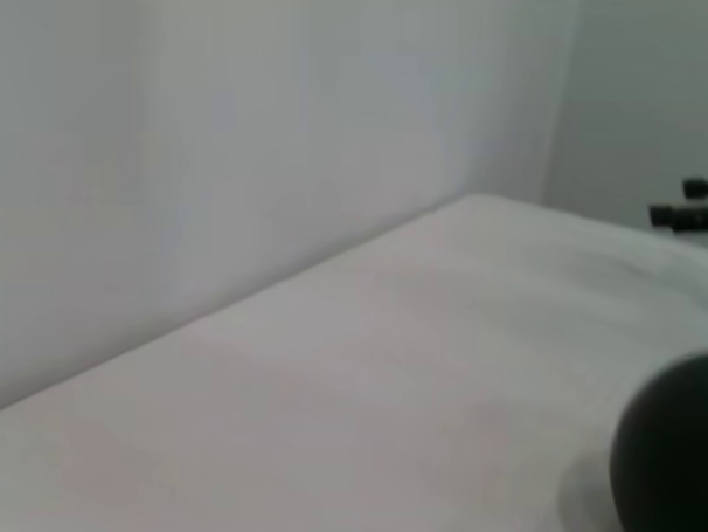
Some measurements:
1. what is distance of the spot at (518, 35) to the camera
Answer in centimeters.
Its depth is about 72.7 cm.
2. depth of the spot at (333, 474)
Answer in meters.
That's 0.317 m.
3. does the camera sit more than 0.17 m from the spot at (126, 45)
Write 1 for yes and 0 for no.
1
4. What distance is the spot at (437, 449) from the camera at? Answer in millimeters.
Roughly 341 mm from the viewpoint.
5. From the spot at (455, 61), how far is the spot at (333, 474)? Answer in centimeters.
approx 43.5 cm
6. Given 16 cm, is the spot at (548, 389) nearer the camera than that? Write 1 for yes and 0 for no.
0
